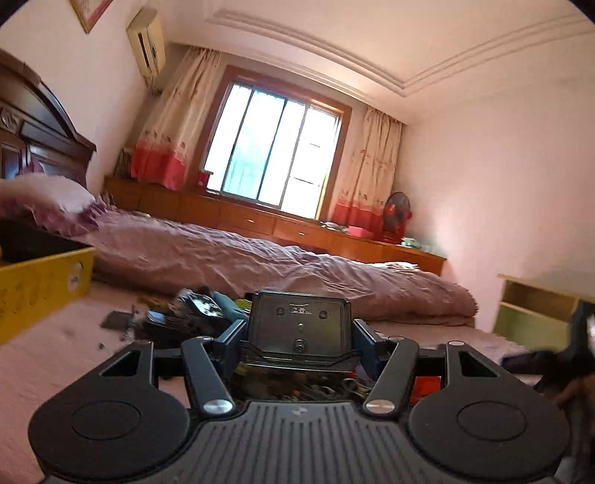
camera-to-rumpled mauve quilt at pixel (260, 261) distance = 0.79 m
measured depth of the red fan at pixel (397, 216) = 2.90 m
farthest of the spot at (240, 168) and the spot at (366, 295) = The spot at (240, 168)
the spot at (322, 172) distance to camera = 3.27 m
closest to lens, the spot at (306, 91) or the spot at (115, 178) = The spot at (115, 178)
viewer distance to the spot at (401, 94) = 2.69 m
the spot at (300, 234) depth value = 2.77 m
